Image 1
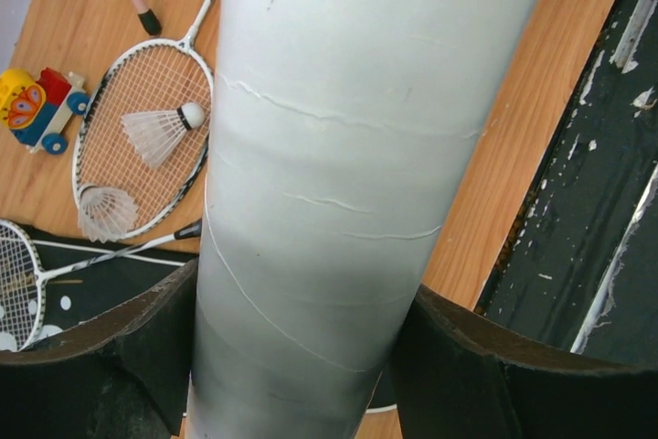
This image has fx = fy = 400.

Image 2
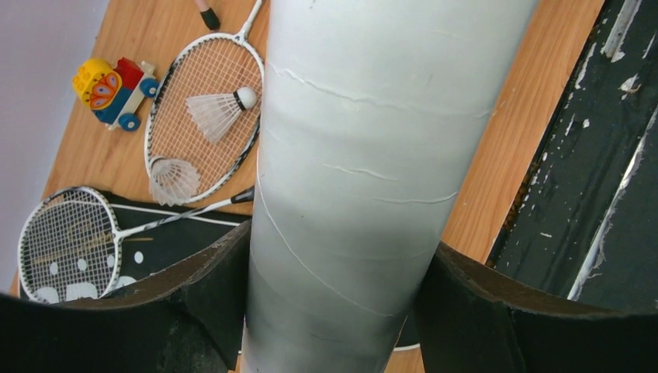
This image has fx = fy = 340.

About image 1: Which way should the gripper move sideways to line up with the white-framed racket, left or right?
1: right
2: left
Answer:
2
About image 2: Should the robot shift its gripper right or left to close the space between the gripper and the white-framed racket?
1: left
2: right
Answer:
1
